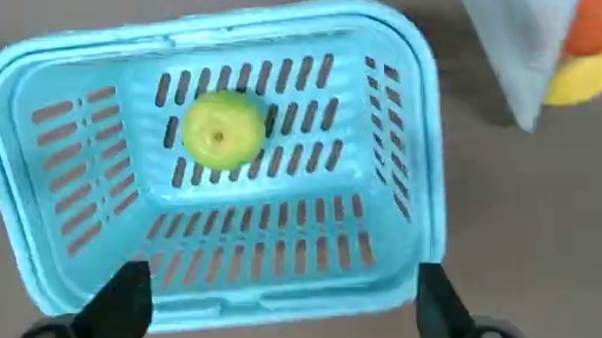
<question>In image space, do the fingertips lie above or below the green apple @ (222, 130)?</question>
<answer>below</answer>
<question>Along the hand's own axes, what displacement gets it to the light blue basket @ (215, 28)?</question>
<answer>5.7 centimetres to the left, 9.3 centimetres up, 15.7 centimetres forward</answer>
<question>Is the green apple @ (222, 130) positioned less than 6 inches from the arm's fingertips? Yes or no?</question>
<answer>no</answer>
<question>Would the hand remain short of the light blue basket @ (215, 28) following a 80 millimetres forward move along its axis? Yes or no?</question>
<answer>yes</answer>
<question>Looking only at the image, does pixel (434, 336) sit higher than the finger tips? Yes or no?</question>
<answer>no</answer>
